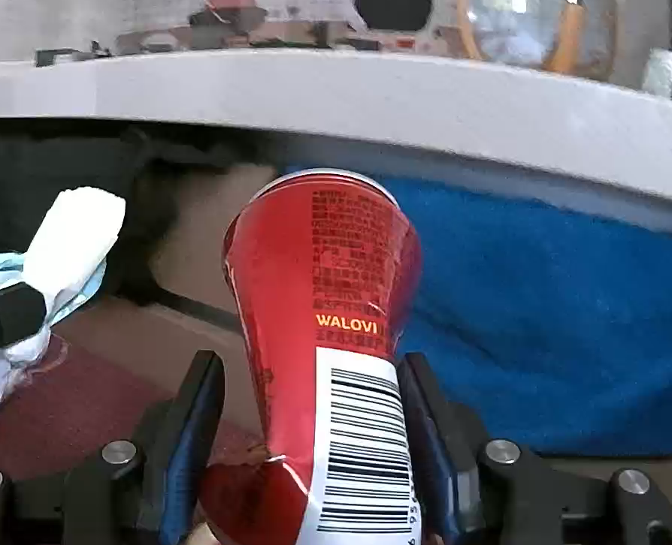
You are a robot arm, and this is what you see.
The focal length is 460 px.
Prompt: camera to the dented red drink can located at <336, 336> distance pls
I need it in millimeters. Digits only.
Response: 104

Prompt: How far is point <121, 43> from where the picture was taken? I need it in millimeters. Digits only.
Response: 1028

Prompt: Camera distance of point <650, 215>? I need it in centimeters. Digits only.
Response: 23.9

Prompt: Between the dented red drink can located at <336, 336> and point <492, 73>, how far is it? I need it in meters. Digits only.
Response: 0.189

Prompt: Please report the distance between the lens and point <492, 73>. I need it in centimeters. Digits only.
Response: 22.2

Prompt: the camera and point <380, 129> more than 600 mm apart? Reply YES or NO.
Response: NO.

